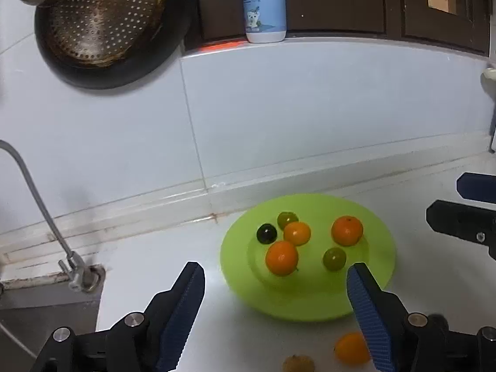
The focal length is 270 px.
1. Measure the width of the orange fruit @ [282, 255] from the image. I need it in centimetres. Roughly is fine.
4
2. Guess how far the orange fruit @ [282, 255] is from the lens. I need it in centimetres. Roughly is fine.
29
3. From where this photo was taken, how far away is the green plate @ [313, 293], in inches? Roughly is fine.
11
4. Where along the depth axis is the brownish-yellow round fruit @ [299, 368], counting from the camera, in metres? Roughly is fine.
0.20
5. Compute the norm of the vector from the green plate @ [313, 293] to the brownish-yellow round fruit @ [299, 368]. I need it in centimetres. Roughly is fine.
10
